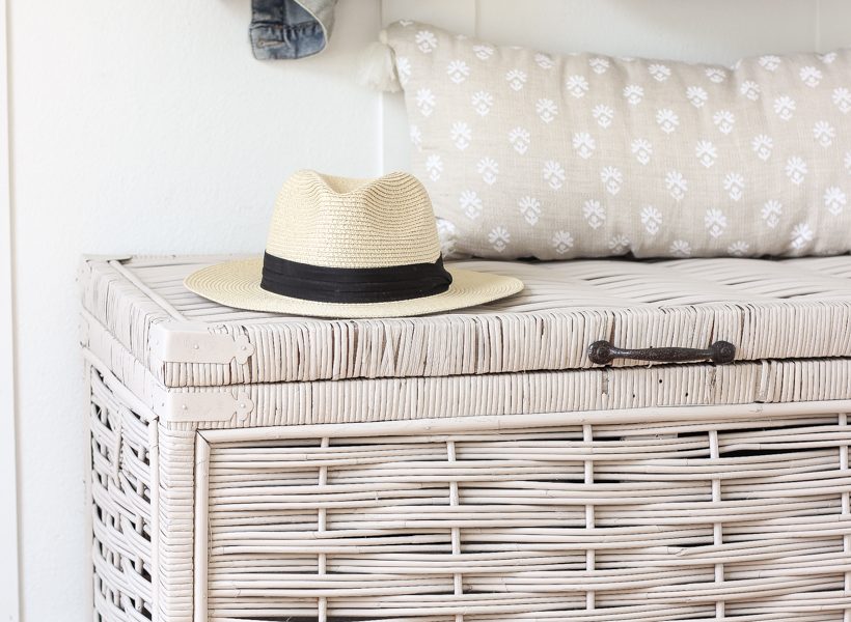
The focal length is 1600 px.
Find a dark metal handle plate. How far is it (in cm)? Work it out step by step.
Pixel: (661, 354)
Edge pixels: (588, 354), (735, 352)
Apparent span = √((735 - 588)² + (354 - 352)²) = 147 px
Real span ≈ 13.7 cm
Distance from the camera = focal length × real span / apparent span = 1600 × 13.7 / 147 = 149.1 cm
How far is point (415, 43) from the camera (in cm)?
185.1
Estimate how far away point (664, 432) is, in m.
1.527
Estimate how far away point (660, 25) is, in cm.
202.5
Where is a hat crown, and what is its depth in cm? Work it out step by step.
Pixel: (353, 222)
Edge pixels: (272, 220), (434, 224)
Apparent span = √((434 - 272)² + (224 - 220)²) = 162 px
Real span ≈ 15.3 cm
Distance from the camera = focal length × real span / apparent span = 1600 × 15.3 / 162 = 151.1 cm
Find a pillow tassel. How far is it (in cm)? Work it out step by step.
Pixel: (379, 66)
Edge pixels: (381, 31), (382, 90)
Apparent span = √((382 - 381)² + (90 - 31)²) = 59 px
Real span ≈ 6.9 cm
Distance from the camera = focal length × real span / apparent span = 1600 × 6.9 / 59 = 187.1 cm
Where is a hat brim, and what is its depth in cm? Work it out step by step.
Pixel: (255, 298)
Edge pixels: (184, 282), (517, 291)
Apparent span = √((517 - 184)² + (291 - 282)²) = 333 px
Real span ≈ 32.2 cm
Distance from the camera = focal length × real span / apparent span = 1600 × 32.2 / 333 = 154.7 cm
